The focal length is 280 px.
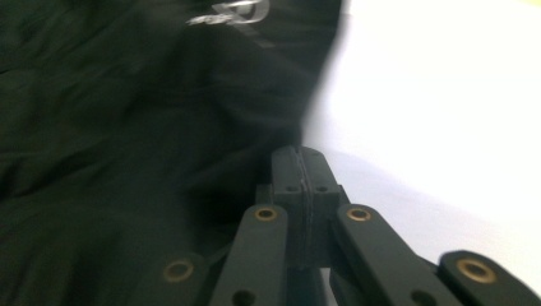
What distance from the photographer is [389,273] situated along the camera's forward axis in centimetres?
5.2

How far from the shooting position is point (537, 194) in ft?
0.39

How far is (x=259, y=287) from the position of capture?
0.05 m

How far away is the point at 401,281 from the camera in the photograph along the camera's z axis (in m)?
0.05
